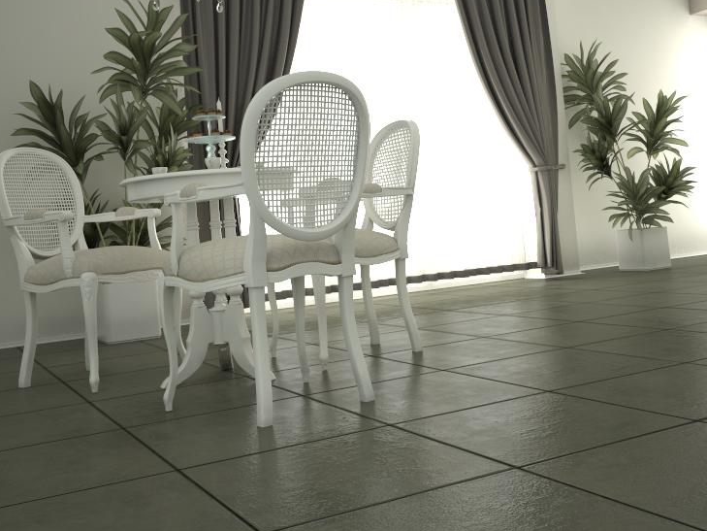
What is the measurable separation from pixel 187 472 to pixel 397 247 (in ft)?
5.94

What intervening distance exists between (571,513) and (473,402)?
3.42 ft

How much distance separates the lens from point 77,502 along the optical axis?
6.65ft

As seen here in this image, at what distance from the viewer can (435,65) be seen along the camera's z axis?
678 centimetres

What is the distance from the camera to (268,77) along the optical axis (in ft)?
19.8

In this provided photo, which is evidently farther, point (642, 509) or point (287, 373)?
point (287, 373)

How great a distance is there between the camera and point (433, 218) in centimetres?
675

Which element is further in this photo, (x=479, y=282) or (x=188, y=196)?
(x=479, y=282)

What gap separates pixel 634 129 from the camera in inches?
298

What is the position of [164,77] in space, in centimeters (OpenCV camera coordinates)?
(-114, -113, 511)

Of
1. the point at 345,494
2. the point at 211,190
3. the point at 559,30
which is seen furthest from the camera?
the point at 559,30

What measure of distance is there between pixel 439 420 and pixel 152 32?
10.8ft

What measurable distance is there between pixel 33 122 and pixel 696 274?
4904 millimetres

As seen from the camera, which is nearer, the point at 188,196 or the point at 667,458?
the point at 667,458

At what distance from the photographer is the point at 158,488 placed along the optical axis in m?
2.08

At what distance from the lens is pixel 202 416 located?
9.34 ft

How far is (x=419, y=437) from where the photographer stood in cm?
234

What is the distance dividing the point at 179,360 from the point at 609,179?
208 inches

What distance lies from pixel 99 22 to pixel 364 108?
3584 mm

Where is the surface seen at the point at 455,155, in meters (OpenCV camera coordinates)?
(0.82, -0.89, 6.86)

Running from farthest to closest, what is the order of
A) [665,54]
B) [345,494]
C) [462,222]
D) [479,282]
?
[665,54]
[479,282]
[462,222]
[345,494]

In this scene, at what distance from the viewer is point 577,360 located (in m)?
3.28

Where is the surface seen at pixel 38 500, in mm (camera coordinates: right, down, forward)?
(-729, 538, 2070)
